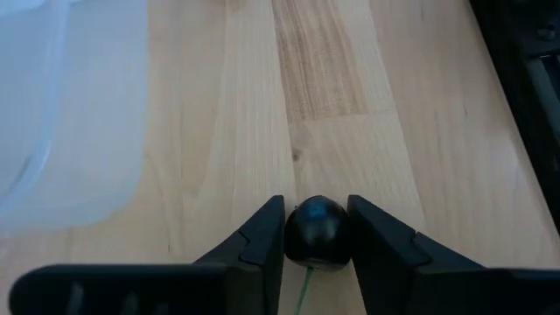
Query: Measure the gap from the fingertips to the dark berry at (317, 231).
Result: 2.0 cm from the fingertips.
